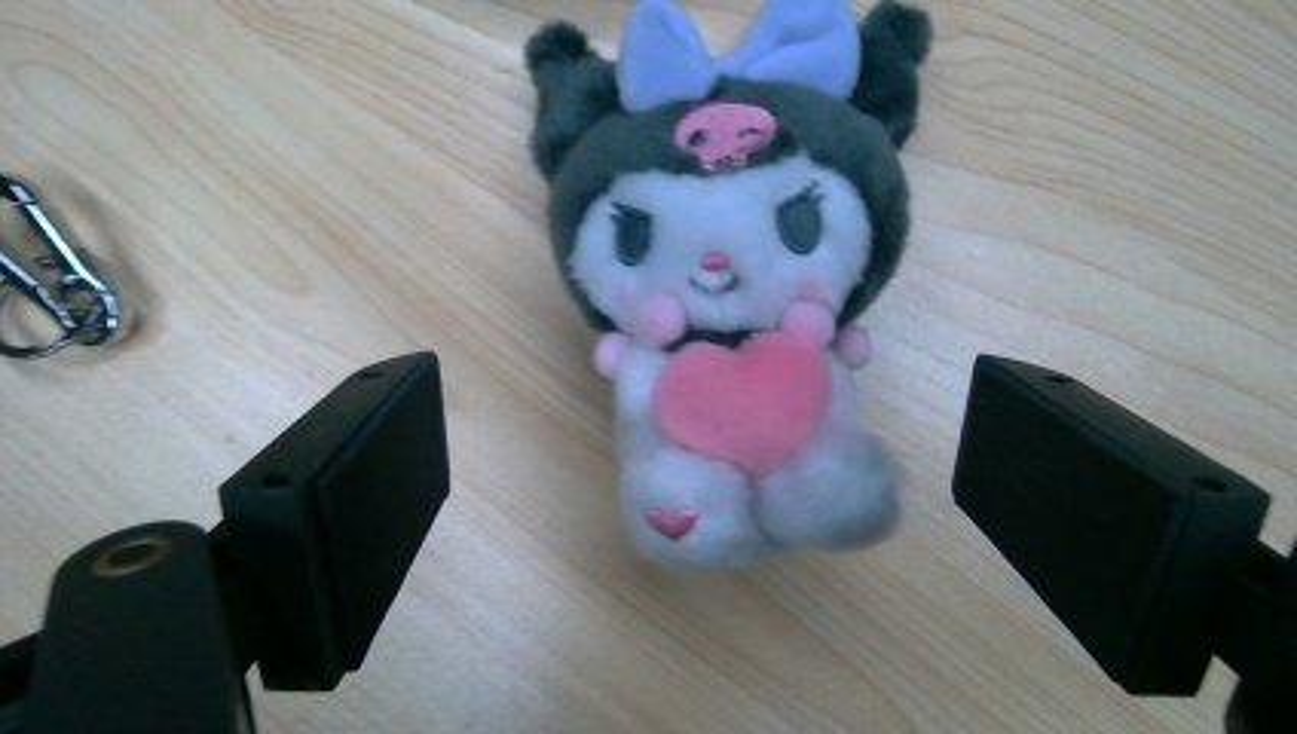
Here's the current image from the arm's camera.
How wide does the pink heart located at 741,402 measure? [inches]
~1.0 inches
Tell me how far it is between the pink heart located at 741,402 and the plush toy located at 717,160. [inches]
~1.8 inches
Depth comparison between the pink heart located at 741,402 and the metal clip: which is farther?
the metal clip
